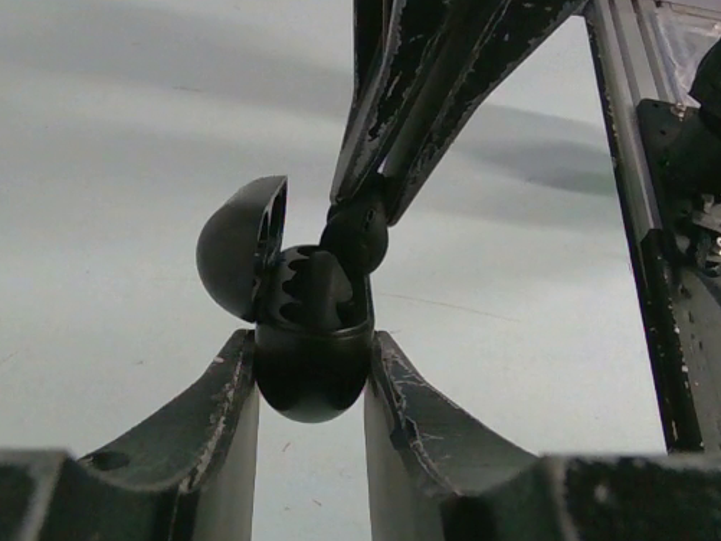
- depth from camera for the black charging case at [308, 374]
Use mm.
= 119
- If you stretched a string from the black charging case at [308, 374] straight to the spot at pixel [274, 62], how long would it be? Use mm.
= 523
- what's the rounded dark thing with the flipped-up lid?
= It looks like an open charging case for earbuds.
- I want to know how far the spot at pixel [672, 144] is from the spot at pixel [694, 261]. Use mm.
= 111
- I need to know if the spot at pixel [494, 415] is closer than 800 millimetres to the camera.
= yes
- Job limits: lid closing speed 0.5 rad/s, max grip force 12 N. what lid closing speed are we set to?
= 0.5 rad/s
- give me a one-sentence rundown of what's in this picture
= Over a pale, scuffed surface, a gripper holds a small open black case while another pair of worn dark fingers reaches in from above, holding a small rounded black piece.
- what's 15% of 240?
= It's 36
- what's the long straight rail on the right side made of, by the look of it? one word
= Metal
